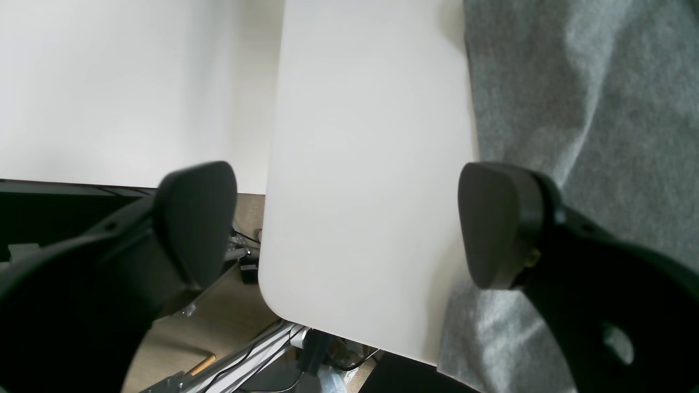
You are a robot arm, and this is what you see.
Which is at less depth: the spot at x=383, y=31 or the spot at x=501, y=362?
Answer: the spot at x=501, y=362
Please determine how far apart the spot at x=25, y=81 and the spot at x=288, y=129 are.
Answer: approximately 0.285 m
Estimate the camera's range to the spot at x=288, y=129.
Answer: approximately 0.348 m
What depth does the camera see the spot at x=361, y=221 at?
Answer: approximately 0.312 m
How much farther from the viewer is the spot at x=112, y=59 than the spot at x=643, y=157?
Answer: approximately 0.160 m
i need the depth for the spot at x=25, y=81
Answer: approximately 0.313 m
What's the as-the-crow-flies distance from the spot at x=361, y=221 to the spot at x=112, y=59?
Answer: approximately 0.388 m
